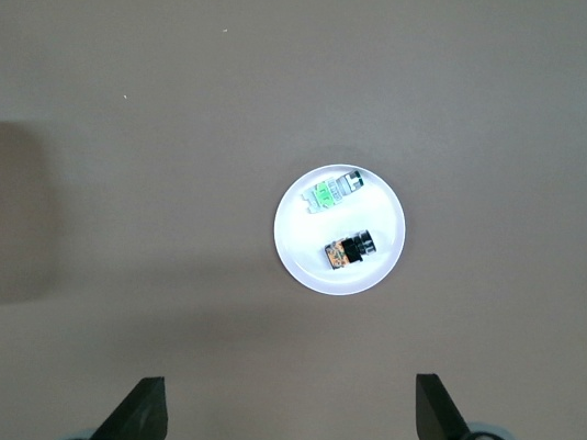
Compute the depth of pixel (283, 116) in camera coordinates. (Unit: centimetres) 60.3 centimeters
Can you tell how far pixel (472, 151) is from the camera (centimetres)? 59.7 centimeters
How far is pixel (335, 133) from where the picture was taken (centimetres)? 60.2 centimeters
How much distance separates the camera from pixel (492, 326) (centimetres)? 61.2 centimeters
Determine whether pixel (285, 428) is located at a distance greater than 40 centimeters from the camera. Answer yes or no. Yes
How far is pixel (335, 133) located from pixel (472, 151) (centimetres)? 19.9 centimeters
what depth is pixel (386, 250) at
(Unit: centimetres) 60.5 centimeters
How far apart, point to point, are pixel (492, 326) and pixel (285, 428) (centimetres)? 34.5 centimeters
